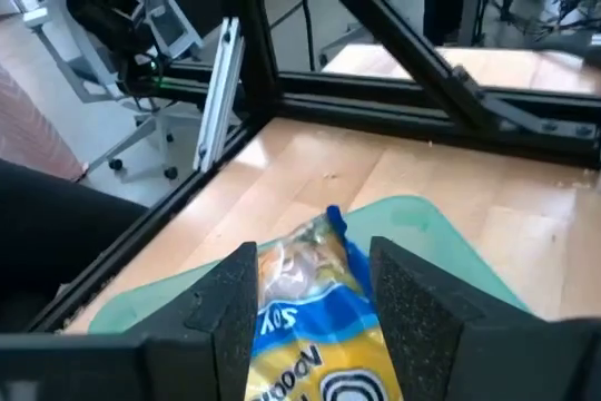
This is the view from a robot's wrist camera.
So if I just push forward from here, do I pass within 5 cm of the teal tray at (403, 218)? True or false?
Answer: false
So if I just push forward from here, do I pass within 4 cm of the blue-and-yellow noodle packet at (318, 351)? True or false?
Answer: false
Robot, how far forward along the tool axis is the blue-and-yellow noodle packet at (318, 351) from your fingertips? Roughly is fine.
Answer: For the fingertips to be even with the blue-and-yellow noodle packet at (318, 351), the arm must advance 2 in.
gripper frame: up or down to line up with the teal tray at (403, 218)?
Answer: In the end effector's frame, pointing straight at the teal tray at (403, 218) requires the gripper to move down.
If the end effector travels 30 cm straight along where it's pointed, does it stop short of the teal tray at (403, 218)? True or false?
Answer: false
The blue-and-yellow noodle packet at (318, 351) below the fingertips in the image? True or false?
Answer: True.
